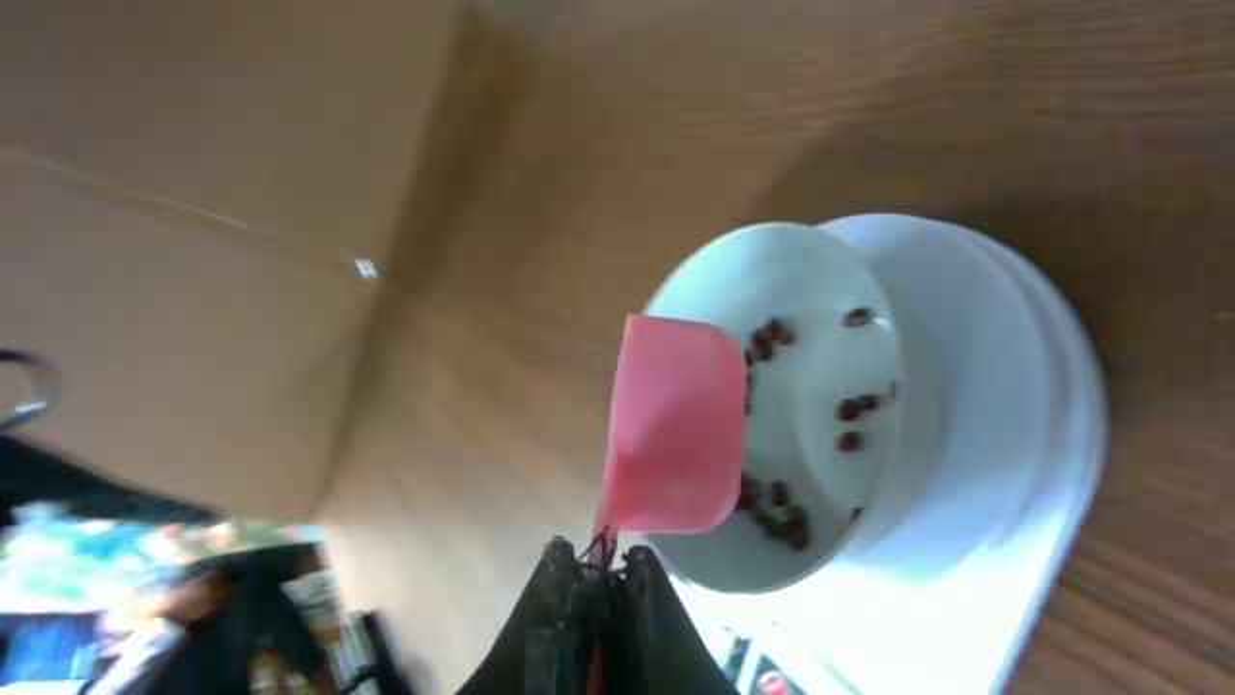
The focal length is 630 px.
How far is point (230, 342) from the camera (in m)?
0.850
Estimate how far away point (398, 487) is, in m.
0.677
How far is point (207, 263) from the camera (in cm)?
81.6
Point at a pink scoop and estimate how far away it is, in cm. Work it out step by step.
Pixel: (680, 383)
Endpoints: (664, 529), (691, 320)
Apparent size = sqrt((691 - 664)**2 + (529 - 320)**2) = 211 px
True size ~ 3.8 cm
Distance from the camera = focal length * true size / apparent size = 630 * 3.8 / 211 = 11.3 cm
